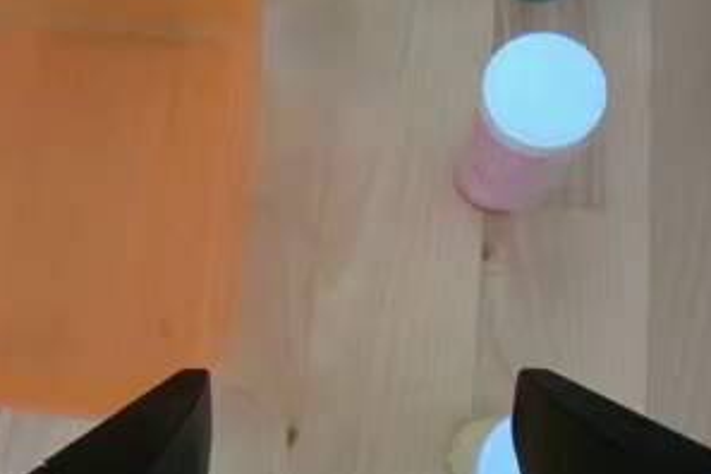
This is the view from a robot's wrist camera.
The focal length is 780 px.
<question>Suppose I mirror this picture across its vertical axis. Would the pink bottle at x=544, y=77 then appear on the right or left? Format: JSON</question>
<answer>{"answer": "left"}</answer>
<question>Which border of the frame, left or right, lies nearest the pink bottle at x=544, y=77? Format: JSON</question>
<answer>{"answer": "right"}</answer>
